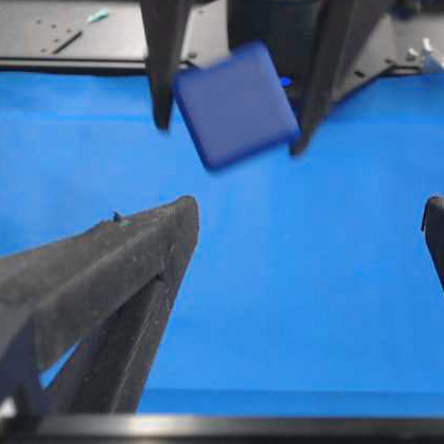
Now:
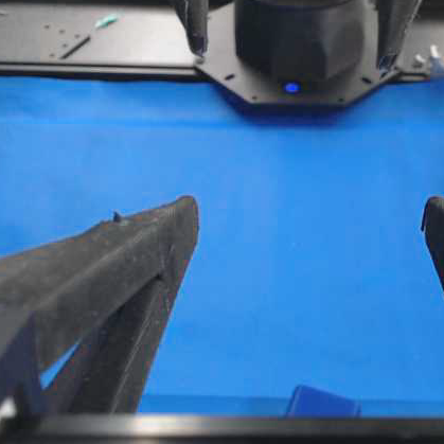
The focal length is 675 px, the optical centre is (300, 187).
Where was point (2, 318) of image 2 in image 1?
on the gripper
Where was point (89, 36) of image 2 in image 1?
[81, 31]
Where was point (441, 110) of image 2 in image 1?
[434, 103]
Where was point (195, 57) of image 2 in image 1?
[187, 51]
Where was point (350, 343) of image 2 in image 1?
[343, 337]
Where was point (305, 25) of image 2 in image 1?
[297, 19]
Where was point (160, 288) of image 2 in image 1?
on the gripper
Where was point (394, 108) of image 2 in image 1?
[387, 102]
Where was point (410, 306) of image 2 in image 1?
[403, 299]
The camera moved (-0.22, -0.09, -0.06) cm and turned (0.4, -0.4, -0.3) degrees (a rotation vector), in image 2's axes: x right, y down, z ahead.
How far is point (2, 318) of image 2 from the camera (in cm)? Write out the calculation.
Match in image 1: it moves with the camera, so can't triangulate
Depth ≈ 9.1 cm
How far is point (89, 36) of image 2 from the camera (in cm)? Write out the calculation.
Match in image 1: (81, 31)
Lens distortion: small
Corrected for the turn = (81, 31) rotated by (-0.4, 0.4, 0.3) degrees = (87, 35)
Shift in x = 87 − 89 = -2 px, too small to triangulate
Depth ≈ 70.3 cm
